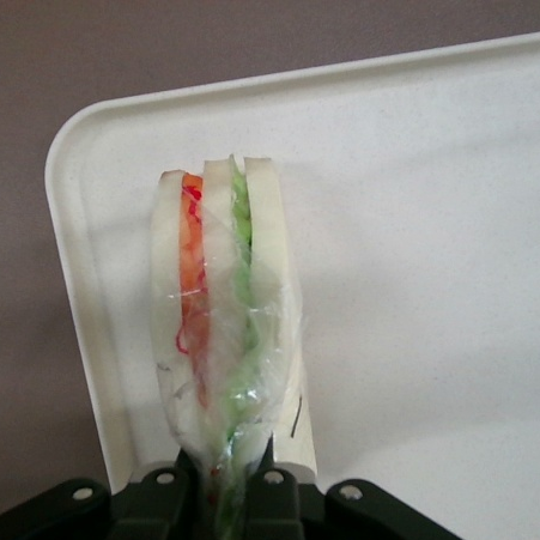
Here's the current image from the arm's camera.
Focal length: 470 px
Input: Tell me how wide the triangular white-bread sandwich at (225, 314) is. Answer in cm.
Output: 4.3 centimeters
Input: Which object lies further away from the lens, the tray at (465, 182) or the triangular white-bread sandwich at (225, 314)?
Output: the tray
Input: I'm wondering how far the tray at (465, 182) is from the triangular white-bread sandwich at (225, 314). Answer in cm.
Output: 13.5 centimeters
